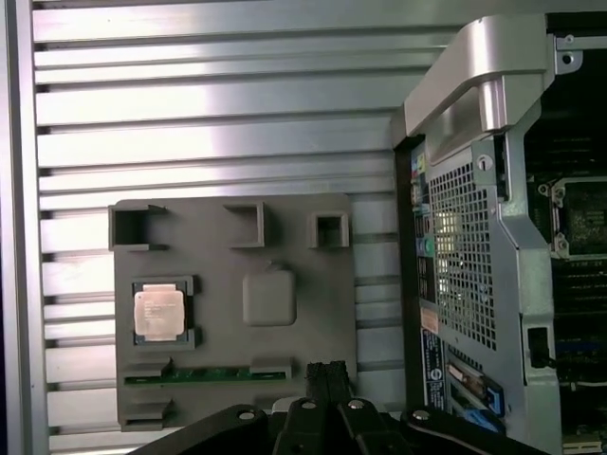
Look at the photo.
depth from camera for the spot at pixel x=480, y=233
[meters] 0.221m
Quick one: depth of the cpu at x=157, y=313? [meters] 0.326m
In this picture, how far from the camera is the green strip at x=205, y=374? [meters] 0.328m
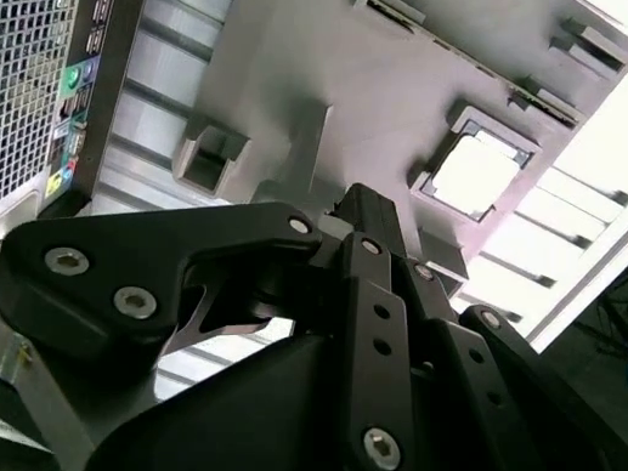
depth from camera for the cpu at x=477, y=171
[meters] 0.295m
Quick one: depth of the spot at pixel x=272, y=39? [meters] 0.281m
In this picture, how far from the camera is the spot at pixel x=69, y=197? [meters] 0.320m
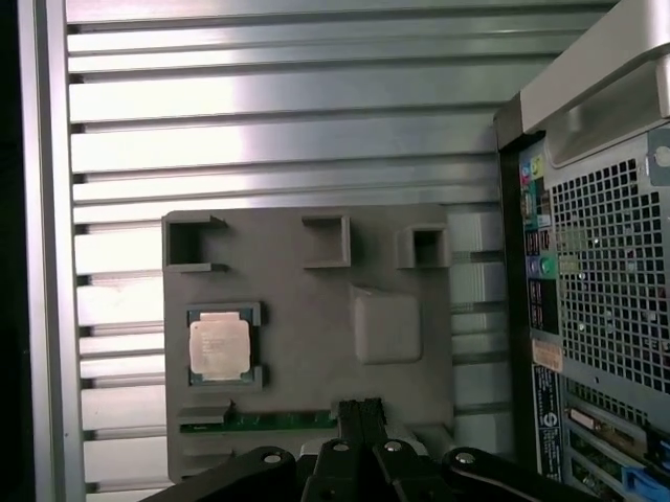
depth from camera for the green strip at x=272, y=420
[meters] 0.301m
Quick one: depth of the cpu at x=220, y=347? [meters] 0.299m
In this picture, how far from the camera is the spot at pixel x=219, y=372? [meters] 0.300m
